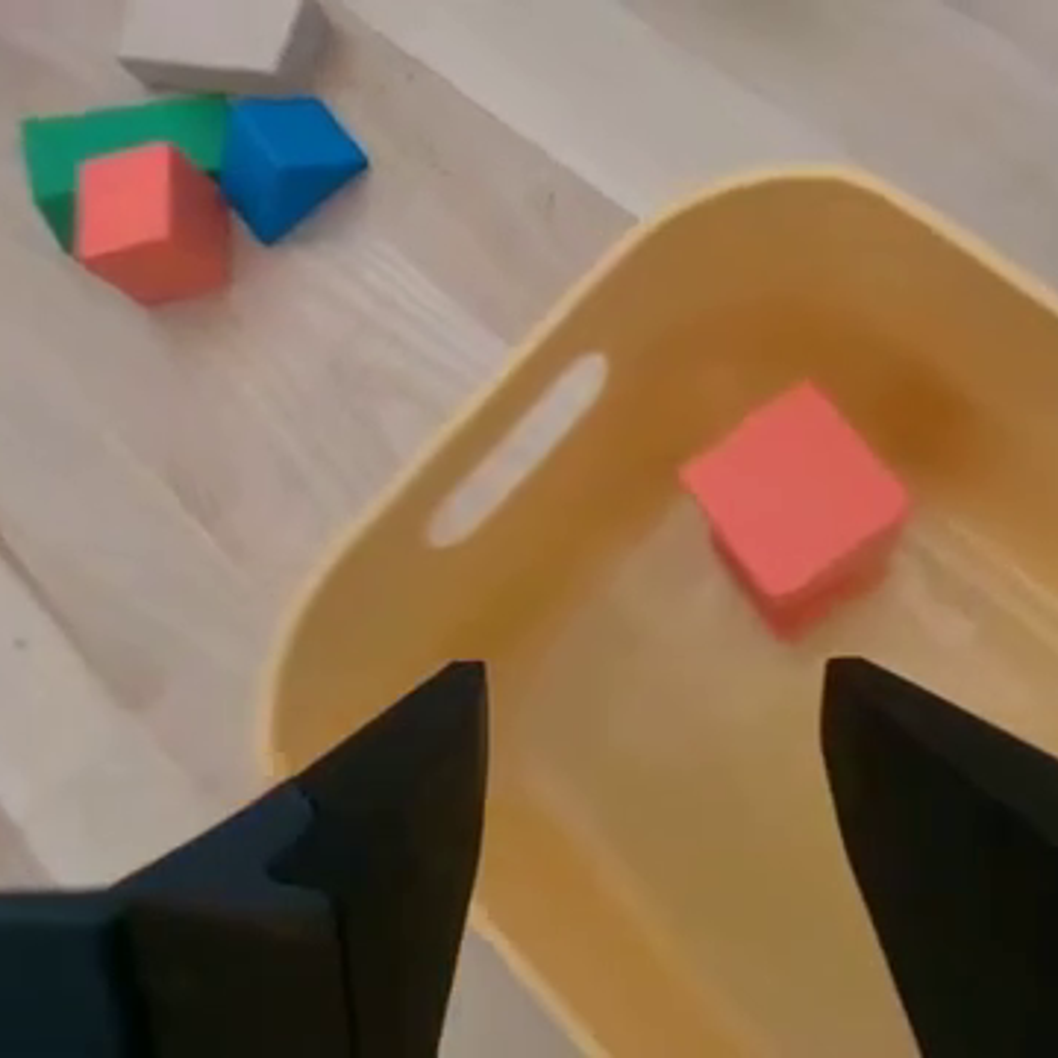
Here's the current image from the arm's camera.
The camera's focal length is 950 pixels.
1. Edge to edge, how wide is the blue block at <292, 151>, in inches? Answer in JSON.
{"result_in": 1.5}
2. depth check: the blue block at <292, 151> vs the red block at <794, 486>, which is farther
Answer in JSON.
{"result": "blue block"}
